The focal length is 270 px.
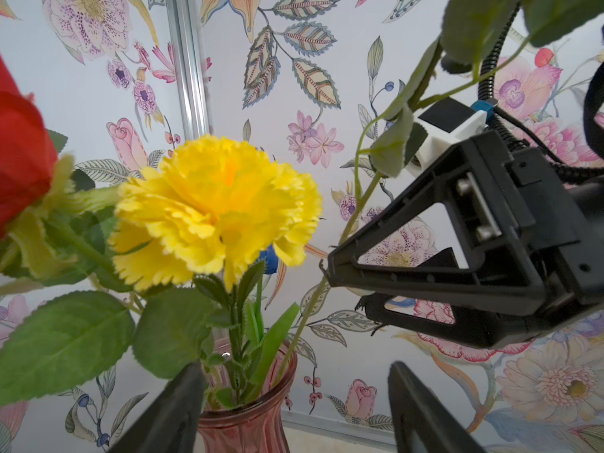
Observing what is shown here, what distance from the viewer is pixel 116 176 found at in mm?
362

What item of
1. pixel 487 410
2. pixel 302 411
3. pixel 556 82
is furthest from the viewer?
pixel 302 411

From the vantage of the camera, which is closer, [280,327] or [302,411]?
[280,327]

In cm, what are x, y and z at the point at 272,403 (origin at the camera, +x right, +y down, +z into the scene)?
(-2.1, 11.3, 18.7)

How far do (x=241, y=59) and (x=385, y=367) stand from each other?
53.4cm

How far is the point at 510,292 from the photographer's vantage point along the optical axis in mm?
90

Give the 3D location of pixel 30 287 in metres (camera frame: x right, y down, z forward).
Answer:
(-0.101, 0.021, 0.099)

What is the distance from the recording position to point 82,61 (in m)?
0.329

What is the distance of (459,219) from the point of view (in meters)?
0.113

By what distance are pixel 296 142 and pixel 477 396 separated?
17.61 inches

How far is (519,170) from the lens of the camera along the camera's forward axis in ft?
0.385

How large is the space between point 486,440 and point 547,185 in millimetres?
461

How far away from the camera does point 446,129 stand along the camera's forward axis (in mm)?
173

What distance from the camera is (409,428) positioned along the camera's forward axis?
0.082 meters

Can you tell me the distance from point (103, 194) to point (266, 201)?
0.293 ft

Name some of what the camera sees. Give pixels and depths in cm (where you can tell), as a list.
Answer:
- yellow pompom flower [213,206]: 8.6 cm
- pink glass vase [249,428]

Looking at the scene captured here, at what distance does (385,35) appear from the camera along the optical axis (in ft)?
1.254

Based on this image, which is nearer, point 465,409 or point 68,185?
point 68,185
